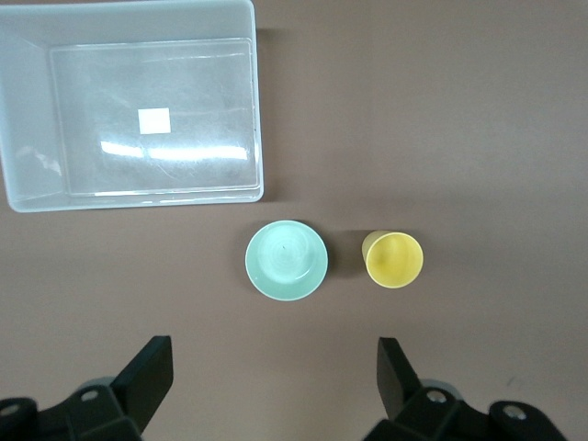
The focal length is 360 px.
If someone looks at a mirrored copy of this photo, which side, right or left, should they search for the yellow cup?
Left

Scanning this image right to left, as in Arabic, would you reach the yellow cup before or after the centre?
Before

